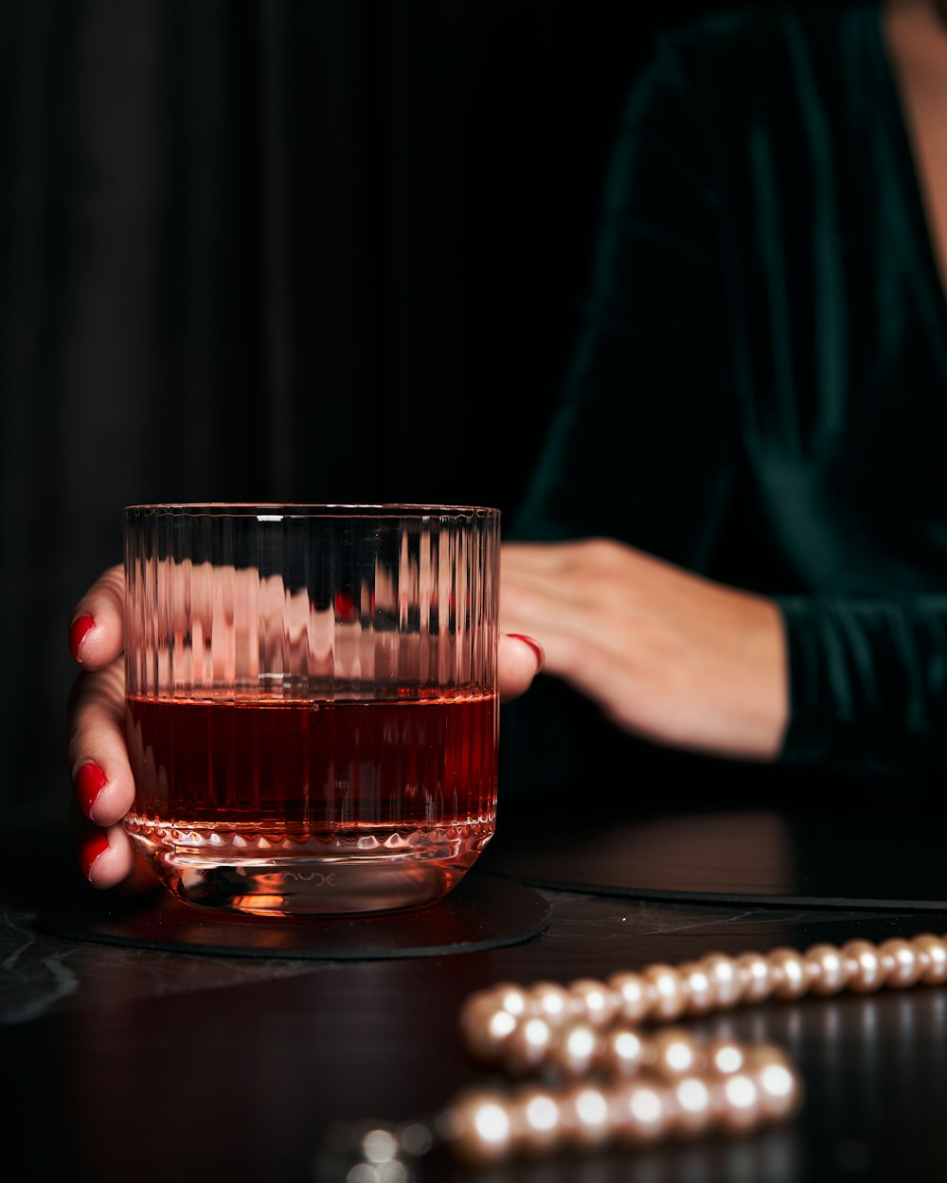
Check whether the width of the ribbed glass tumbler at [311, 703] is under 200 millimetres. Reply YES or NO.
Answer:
YES.
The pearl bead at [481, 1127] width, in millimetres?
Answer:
12 millimetres.
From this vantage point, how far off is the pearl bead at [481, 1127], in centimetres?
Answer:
36.9 centimetres.
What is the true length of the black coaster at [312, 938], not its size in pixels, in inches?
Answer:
4.6 inches.
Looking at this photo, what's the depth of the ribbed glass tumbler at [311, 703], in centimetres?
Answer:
50.1 centimetres.
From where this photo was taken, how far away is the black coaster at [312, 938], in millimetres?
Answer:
496 millimetres.
